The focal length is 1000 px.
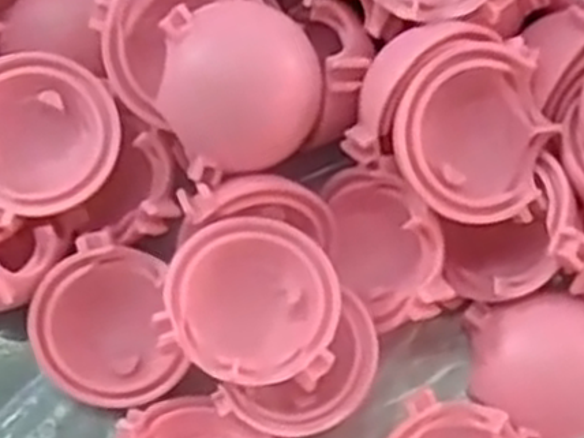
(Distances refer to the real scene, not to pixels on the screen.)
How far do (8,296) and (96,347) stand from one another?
0.020m

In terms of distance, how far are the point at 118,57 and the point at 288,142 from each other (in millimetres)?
33

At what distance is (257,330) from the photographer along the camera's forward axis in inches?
6.92

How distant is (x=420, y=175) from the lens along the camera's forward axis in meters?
0.172

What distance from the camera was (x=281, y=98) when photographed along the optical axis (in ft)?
0.579

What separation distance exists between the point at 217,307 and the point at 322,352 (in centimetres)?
2.0

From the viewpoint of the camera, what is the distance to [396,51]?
17.8 centimetres

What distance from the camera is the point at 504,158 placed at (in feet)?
0.598

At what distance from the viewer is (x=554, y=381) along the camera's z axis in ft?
0.591

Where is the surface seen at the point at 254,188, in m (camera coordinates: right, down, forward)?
(-0.007, -0.005, 0.178)

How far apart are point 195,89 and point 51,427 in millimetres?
70

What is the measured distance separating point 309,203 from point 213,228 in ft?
0.063

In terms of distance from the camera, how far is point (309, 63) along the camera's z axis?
0.179 metres

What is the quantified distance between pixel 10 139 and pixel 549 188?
0.098 m

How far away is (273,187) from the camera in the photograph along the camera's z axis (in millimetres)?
179

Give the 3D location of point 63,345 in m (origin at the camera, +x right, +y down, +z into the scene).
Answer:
(-0.042, 0.023, 0.181)

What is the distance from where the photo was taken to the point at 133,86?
0.178 m

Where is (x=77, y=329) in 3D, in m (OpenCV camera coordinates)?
(-0.040, 0.020, 0.182)
